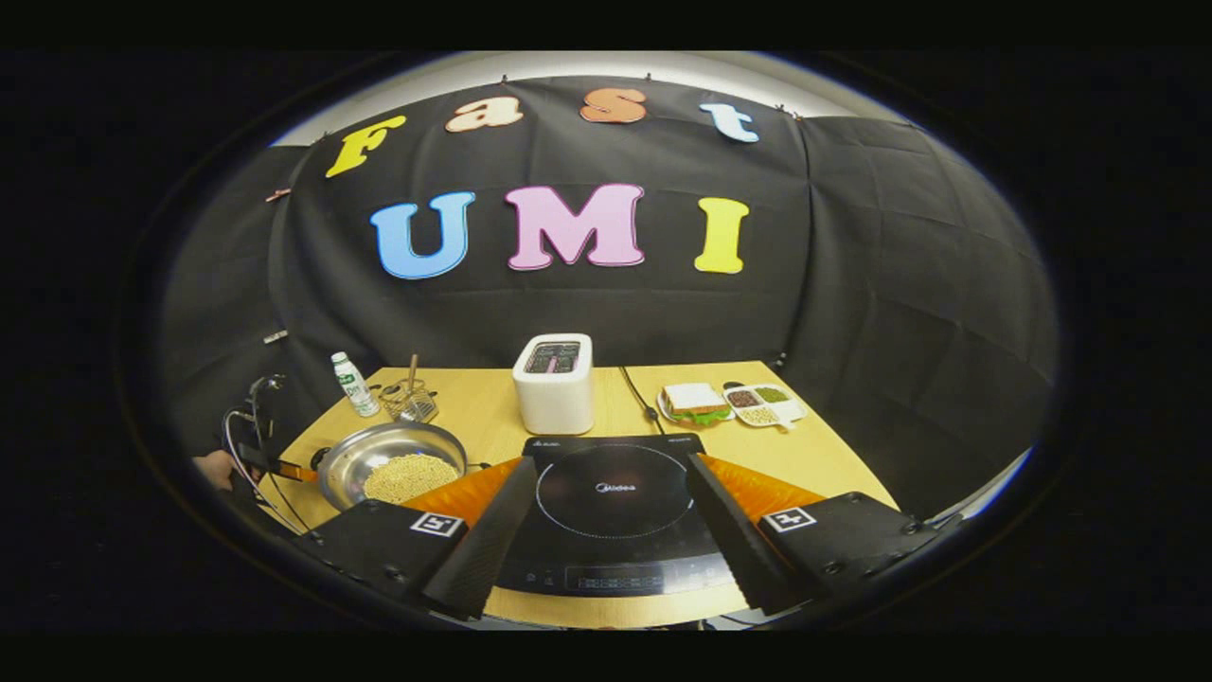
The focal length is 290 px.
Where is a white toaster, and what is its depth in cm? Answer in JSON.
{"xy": [553, 367], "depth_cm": 47.6}
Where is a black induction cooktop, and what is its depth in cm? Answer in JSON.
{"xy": [612, 541], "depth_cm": 25.0}
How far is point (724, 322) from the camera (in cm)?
84.2
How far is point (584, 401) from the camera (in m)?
0.47
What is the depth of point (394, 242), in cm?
60.5
